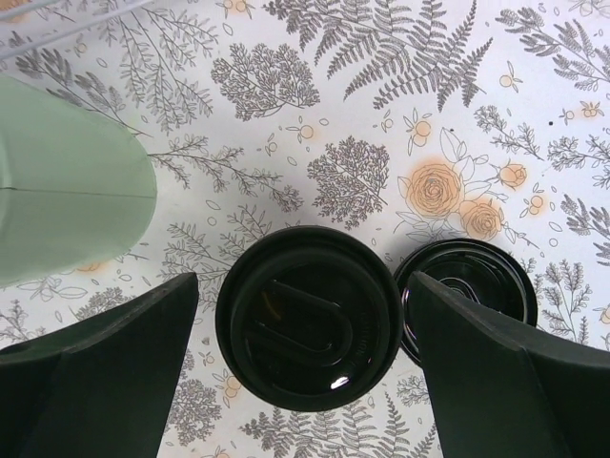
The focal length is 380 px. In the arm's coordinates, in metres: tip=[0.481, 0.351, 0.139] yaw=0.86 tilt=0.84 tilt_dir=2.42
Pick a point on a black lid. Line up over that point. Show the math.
Black lid: pixel (310, 307)
Where the gripper would land: (302, 275)
Offset right in the image ≈ 0.004 m
Offset up in the image ≈ -0.014 m
Image right, in the arm's axes = (cos(yaw), sin(yaw)) = (cos(0.86), sin(0.86)) = (0.652, 0.758)
Image up, in the arm's axes = (-sin(yaw), cos(yaw)) = (-0.758, 0.652)
Move = offset right × image right + offset up × image up = 0.004 × (0.652, 0.758) + (-0.014) × (-0.758, 0.652) = (0.013, -0.006) m
Goal = tip + move = (0.481, 0.351) + (0.013, -0.006) = (0.494, 0.345) m
Distance to move = √(0.013² + (-0.006)²) = 0.014 m
Lined up before the move (within 0.02 m)? 0.014 < 0.02, so yes
